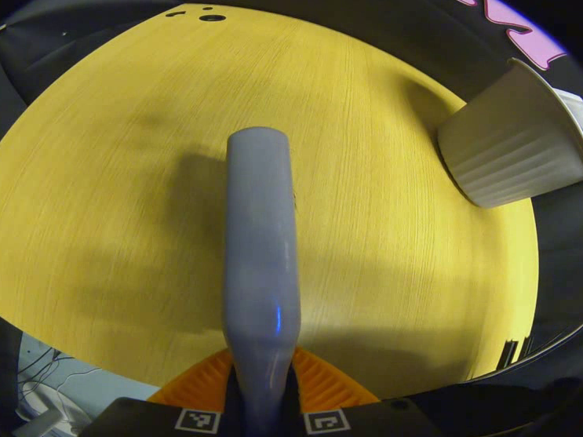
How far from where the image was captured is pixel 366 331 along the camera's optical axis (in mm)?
223

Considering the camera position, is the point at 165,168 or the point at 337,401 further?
the point at 165,168

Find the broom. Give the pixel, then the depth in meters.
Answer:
(259, 246), 0.113 meters

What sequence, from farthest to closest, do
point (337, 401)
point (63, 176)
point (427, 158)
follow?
point (427, 158)
point (63, 176)
point (337, 401)

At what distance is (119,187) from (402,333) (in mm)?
336

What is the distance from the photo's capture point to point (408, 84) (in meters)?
0.399

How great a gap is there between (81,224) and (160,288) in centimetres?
9.8

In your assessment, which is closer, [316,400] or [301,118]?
[316,400]

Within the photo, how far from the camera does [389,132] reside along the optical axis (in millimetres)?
314

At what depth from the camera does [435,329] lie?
25.3 cm

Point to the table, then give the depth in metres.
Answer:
(92, 183), 0.175 metres

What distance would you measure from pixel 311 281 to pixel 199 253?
0.102 m

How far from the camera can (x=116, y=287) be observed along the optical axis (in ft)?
0.528

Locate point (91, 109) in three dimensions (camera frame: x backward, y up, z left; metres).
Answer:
(-0.191, 0.149, 0.219)

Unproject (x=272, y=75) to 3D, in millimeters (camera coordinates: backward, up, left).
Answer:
(-282, 215, 19)

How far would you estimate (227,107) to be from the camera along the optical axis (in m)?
0.243

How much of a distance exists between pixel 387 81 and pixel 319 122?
231 mm

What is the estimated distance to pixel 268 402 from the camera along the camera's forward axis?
0.278 feet

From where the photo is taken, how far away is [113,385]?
566mm
